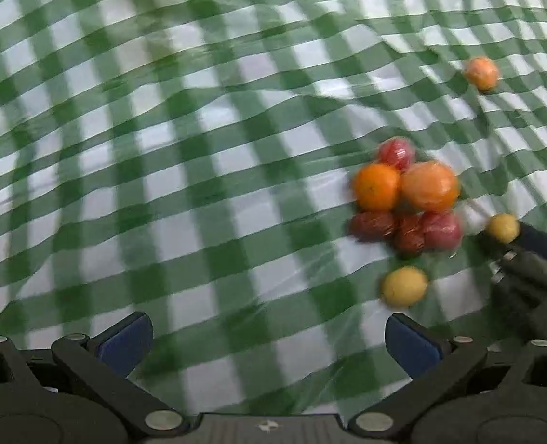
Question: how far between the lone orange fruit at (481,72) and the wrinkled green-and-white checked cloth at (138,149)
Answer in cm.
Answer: 36.4 centimetres

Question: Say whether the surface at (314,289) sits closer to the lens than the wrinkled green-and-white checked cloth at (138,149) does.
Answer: yes

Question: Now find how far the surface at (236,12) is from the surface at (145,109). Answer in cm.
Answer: 13.9 centimetres

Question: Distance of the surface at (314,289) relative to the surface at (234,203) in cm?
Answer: 9.1 centimetres

